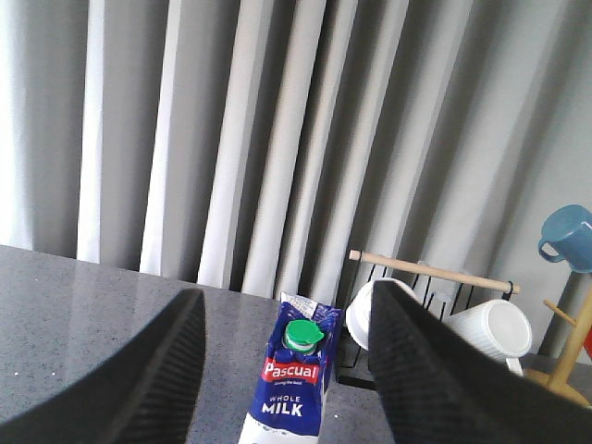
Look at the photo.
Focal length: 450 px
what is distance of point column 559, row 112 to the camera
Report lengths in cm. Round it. 72 cm from the camera.
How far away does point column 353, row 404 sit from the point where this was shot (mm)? 621 mm or so.
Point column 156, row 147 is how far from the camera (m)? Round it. About 0.76 m from the camera.
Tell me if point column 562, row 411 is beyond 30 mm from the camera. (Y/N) Y
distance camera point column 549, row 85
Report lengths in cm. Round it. Estimated at 71 cm.
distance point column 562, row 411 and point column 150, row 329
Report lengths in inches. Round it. That's roughly 3 in.
